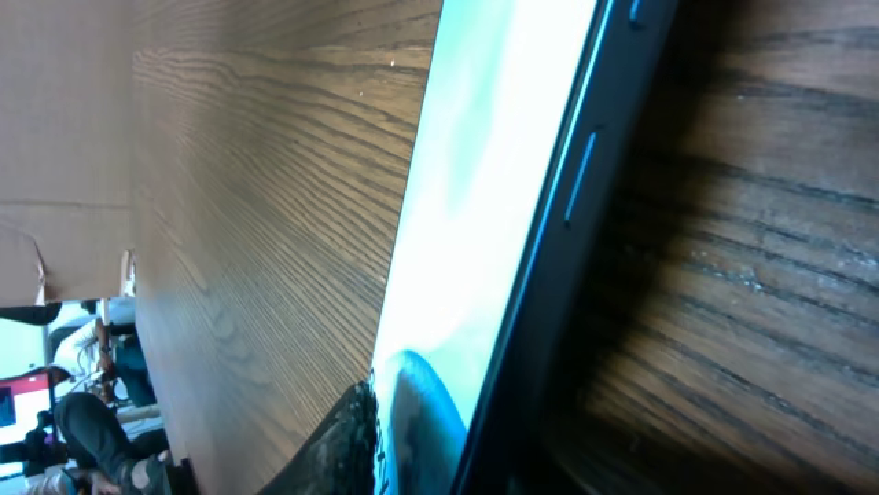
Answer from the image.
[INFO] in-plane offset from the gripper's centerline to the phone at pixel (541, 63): 0.017 m to the right / 0.068 m up
